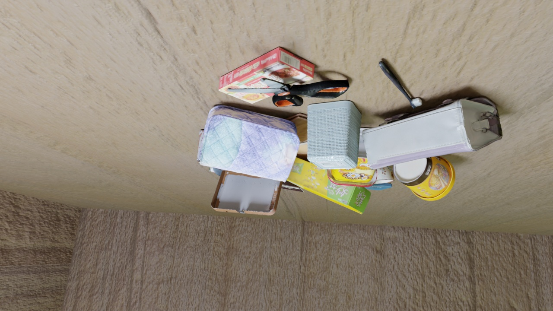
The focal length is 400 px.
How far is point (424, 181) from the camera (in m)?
0.934
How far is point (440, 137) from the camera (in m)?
0.673
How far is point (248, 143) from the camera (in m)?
0.777
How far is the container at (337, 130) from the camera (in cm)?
76.2
